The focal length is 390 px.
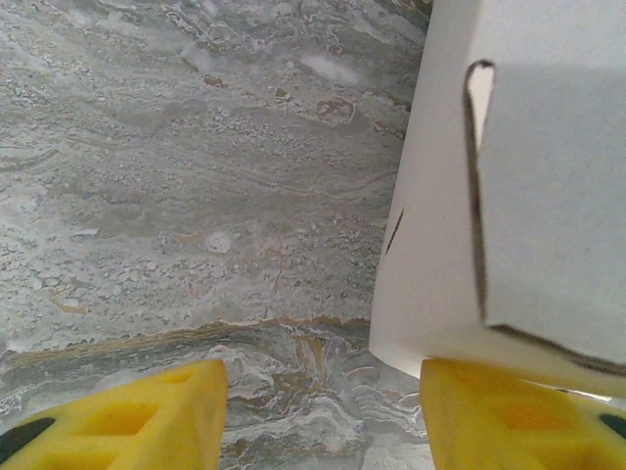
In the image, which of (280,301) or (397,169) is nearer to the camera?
(280,301)

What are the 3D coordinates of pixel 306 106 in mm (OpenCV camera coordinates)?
(-6, -68, 201)

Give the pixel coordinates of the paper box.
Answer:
(518, 176)

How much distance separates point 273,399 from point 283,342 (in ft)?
0.08

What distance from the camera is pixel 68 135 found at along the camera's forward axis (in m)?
0.17

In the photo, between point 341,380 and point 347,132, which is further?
point 347,132

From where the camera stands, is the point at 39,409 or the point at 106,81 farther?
the point at 106,81

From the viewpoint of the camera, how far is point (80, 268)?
15.4 centimetres

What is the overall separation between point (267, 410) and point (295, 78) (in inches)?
6.39

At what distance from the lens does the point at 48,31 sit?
17.5cm

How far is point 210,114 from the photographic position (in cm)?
18.6

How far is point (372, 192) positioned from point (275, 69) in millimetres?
83

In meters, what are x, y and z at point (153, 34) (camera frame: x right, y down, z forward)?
(-0.082, -0.100, 0.189)

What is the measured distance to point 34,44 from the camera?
0.566 feet

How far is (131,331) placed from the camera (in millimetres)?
153

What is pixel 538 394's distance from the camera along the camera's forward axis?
0.07m

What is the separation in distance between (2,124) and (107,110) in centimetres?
4.1

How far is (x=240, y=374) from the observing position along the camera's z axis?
159 mm
